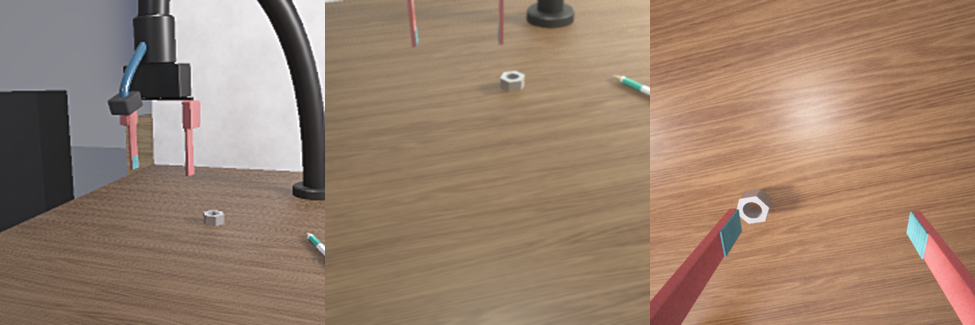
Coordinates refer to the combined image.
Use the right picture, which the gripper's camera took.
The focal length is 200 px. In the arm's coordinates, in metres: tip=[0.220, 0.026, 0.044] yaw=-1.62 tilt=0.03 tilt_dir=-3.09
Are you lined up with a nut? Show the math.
Nut: pixel (752, 212)
Where the gripper would land: (825, 168)
Gap right in the picture ≈ -0.083 m
Gap up in the picture ≈ -0.052 m
Picture right, in the arm's axes = (cos(yaw), sin(yaw)) = (cos(-1.62), sin(-1.62)) = (-0.049, -0.999)
Picture up, in the arm's axes = (-sin(yaw), cos(yaw)) = (0.999, -0.049)
Move = gap right × picture right + gap up × picture up = -0.083 × (-0.049, -0.999) + (-0.052) × (0.999, -0.049) = (-0.048, 0.085) m
Goal = tip + move = (0.220, 0.026) + (-0.048, 0.085) = (0.172, 0.111) m
Distance to move = √((-0.048)² + 0.085²) = 0.098 m
Lined up (within 0.02 m)? 0.098 ≥ 0.02, so no
